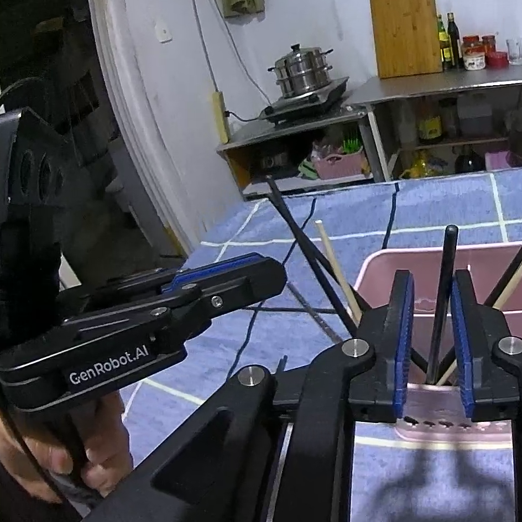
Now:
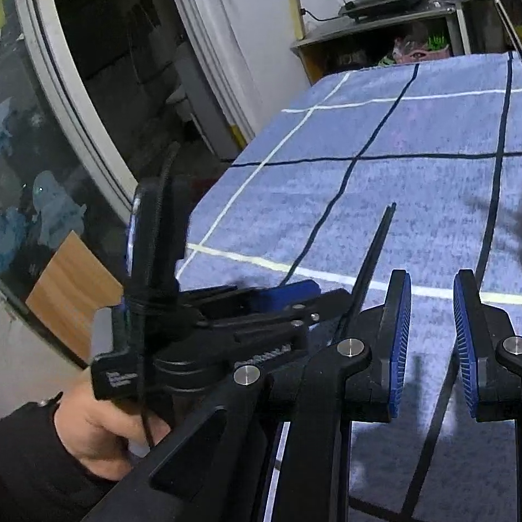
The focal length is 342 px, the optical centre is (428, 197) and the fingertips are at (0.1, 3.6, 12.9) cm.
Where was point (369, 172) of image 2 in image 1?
[267, 324]
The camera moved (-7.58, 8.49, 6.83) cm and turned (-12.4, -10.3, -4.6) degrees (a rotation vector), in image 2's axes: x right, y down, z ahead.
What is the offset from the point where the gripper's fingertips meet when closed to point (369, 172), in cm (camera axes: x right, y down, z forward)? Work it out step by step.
In image 1: (267, 324)
Lens distortion: too large to triangulate
Depth ~ 36.4 cm
Right of the camera = (x - centre x) * depth / focal length = (369 - 428) * 36.4 / 342 = -6.3 cm
Down from the camera = (y - centre y) * depth / focal length = (172 - 197) * 36.4 / 342 = -2.7 cm
From the fingertips = (right, down, depth) - fingertips = (-6.3, -2.7, 36.4) - (0.1, 3.6, 12.9) = (-6.4, -6.3, 23.5) cm
Is that point where the fingertips would close? no
